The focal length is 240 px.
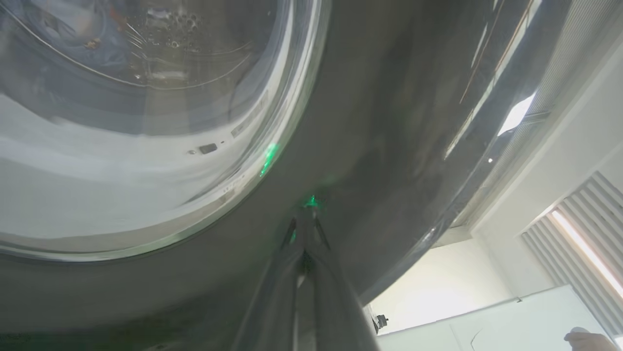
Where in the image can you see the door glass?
[64, 34]

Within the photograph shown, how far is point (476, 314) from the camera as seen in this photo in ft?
4.12

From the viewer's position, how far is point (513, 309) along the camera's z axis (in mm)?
1257
